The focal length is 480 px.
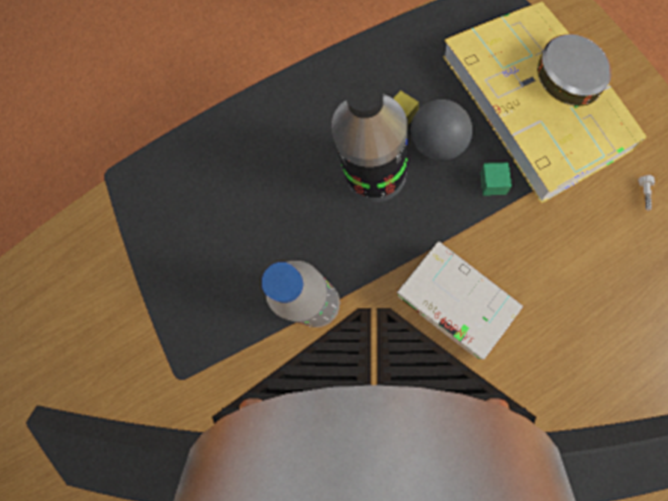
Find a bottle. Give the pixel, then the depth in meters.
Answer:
[371, 141], 0.398 meters

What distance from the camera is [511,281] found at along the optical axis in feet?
1.60

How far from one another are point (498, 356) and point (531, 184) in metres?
0.20

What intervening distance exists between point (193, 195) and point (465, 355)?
0.36m

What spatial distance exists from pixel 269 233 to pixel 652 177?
1.481ft

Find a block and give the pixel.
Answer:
(495,178)

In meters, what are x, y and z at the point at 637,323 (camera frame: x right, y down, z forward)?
(0.333, 0.087, 0.456)

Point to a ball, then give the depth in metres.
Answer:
[441,130], 0.469 metres

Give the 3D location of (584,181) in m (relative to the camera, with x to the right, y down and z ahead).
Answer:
(0.288, -0.077, 0.499)

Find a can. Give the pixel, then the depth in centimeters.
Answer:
(573, 70), 45.6 centimeters

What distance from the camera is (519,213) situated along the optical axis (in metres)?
0.50

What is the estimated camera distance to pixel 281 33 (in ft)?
5.07

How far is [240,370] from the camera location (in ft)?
1.67

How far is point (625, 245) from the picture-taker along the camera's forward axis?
1.563 feet

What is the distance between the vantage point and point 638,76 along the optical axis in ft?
1.69

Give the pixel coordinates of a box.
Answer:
(459, 301)

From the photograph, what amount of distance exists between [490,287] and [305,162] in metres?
0.25

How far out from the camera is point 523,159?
49.2 centimetres

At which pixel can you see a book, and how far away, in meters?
(530, 112), 0.488 meters

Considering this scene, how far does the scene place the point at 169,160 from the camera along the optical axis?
57.7 centimetres
